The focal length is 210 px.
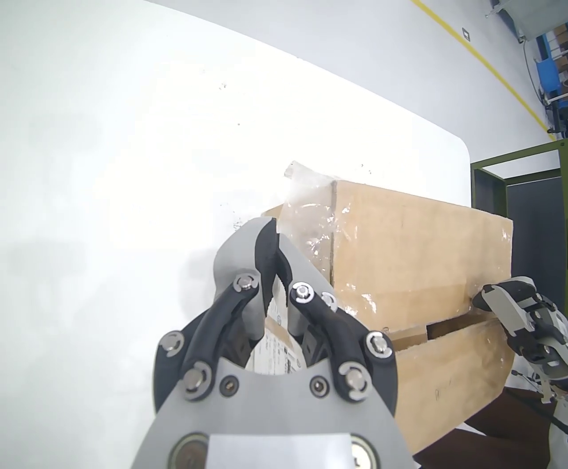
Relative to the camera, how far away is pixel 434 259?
0.616 feet

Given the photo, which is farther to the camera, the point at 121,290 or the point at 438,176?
the point at 438,176

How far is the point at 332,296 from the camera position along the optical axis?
9.0 cm

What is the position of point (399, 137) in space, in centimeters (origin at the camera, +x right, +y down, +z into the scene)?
(24.6, -20.0, 41.5)

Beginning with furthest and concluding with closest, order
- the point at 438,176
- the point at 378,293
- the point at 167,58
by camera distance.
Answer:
the point at 438,176, the point at 167,58, the point at 378,293

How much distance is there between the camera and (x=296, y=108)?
32.5 cm

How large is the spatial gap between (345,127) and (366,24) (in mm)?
1558

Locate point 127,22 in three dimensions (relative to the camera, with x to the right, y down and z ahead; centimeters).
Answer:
(-18.5, -26.5, 23.4)

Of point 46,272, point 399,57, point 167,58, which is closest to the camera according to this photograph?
point 46,272

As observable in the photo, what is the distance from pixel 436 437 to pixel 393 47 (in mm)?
2012

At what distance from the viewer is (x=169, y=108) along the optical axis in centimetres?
25.5

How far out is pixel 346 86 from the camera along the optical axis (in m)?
0.364

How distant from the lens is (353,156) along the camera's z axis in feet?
1.201

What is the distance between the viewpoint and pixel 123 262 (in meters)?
0.233

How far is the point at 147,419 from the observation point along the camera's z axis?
0.770 ft

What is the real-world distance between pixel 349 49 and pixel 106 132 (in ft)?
5.001

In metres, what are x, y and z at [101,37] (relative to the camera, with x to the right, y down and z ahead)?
(-0.209, -0.237, 0.223)

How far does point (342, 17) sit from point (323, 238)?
1.720m

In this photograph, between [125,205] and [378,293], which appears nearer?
[378,293]

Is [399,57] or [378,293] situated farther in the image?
[399,57]

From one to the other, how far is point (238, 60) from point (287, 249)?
0.316 m

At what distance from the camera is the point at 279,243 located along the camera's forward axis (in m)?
0.120

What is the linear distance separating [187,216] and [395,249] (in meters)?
0.229
